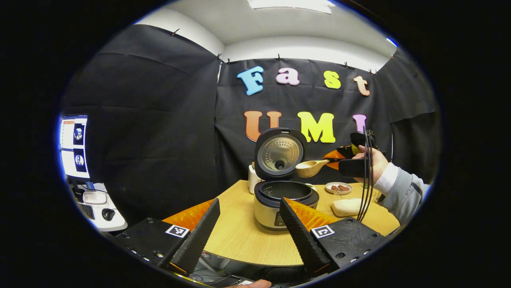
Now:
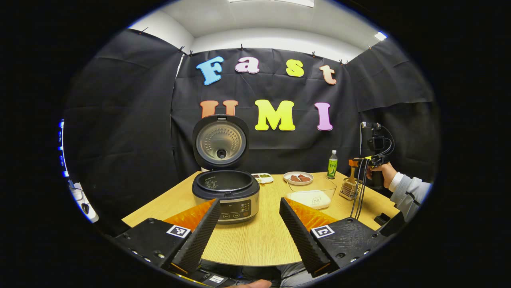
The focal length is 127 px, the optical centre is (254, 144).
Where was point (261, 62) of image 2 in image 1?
[300, 73]
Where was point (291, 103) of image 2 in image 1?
[331, 115]
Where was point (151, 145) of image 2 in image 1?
[192, 152]
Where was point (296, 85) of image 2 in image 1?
[334, 97]
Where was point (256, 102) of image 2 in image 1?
[299, 114]
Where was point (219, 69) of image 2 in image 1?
[261, 80]
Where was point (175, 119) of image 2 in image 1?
[219, 127]
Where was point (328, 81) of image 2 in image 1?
[362, 92]
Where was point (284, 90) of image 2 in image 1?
[323, 102]
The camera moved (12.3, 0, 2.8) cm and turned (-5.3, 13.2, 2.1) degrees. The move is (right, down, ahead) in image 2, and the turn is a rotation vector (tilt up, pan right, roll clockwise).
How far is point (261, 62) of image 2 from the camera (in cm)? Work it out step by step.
In image 1: (300, 73)
Lens distortion: too large to triangulate
Depth ≈ 99.2 cm
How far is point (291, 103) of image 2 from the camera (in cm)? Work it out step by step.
In image 1: (331, 115)
Lens distortion: too large to triangulate
Depth ≈ 106.8 cm
